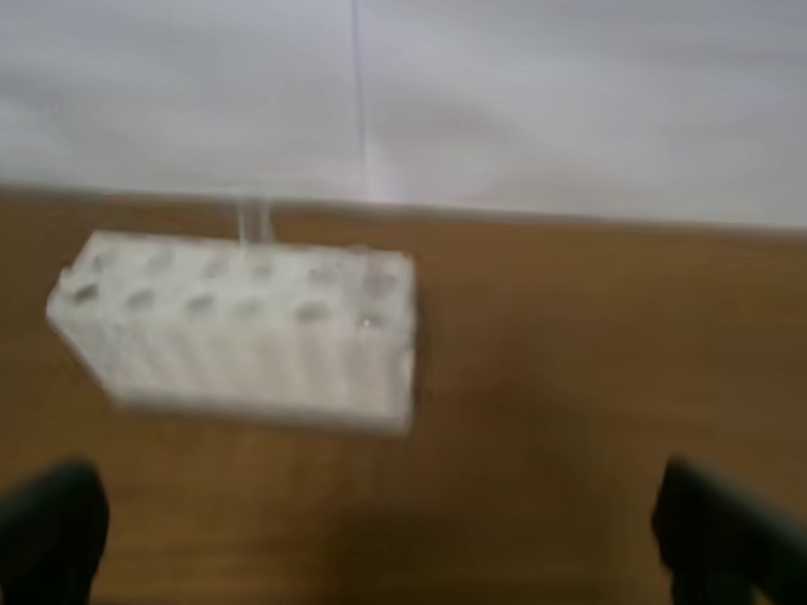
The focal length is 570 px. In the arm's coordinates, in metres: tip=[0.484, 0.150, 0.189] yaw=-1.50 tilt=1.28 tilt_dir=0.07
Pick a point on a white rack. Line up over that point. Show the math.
White rack: at (242, 339)
Going straight down, the gripper lands: below the picture
Error right in the picture ≈ -0.084 m
Error up in the picture ≈ 0.130 m
Picture right, in the arm's axes = (cos(yaw), sin(yaw)) = (cos(-1.50), sin(-1.50)) = (0.071, -0.997)
Picture up, in the arm's axes = (-sin(yaw), cos(yaw)) = (0.997, 0.071)
Move = error right · picture right + error up · picture up = -0.084 · (0.071, -0.997) + 0.130 · (0.997, 0.071) = (0.124, 0.093) m
New position = tip + move = (0.484, 0.150) + (0.124, 0.093) = (0.608, 0.243) m
Length of the move = √(0.124² + 0.093²) = 0.155 m
Lined up before moving (within 0.02 m)? 0.155 ≥ 0.02, so no
